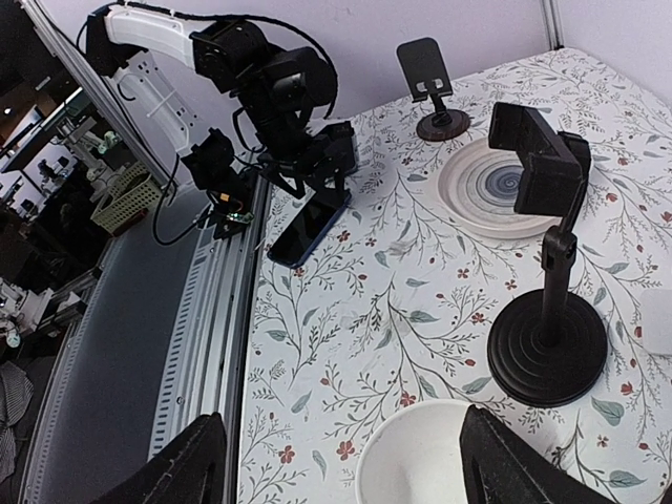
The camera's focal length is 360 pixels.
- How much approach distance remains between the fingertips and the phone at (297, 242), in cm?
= 40.2
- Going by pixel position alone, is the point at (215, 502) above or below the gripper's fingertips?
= below
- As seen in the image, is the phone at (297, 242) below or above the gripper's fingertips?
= above
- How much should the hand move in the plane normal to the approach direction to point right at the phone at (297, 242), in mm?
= 56 left, 118 down
